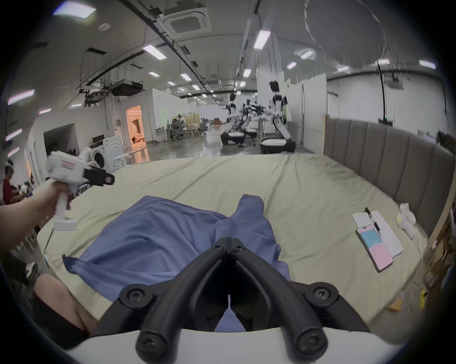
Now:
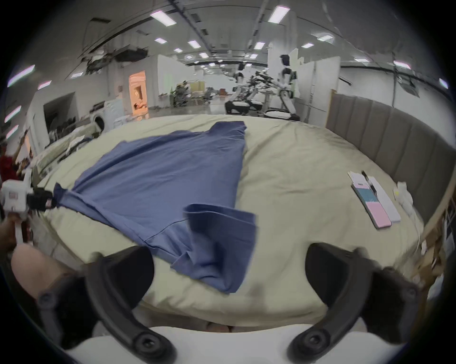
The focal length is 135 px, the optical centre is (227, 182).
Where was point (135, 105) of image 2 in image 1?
[133, 138]
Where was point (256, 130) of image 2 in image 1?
[259, 179]
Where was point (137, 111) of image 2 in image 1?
[135, 145]
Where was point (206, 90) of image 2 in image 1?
[201, 122]
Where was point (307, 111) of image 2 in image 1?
[301, 133]
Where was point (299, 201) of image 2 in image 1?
[308, 267]
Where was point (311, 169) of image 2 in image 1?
[317, 224]
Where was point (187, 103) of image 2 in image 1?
[184, 136]
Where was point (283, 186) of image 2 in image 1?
[294, 254]
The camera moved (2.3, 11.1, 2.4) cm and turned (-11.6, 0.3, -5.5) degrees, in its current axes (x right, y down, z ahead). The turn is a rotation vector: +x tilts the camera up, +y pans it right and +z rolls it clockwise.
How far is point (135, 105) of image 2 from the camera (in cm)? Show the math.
Same point in image 1: (133, 138)
Lens distortion: too large to triangulate
Depth ~ 579.2 cm
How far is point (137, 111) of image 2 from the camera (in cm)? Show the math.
Same point in image 1: (135, 145)
Lens distortion: too large to triangulate
Depth ~ 587.7 cm
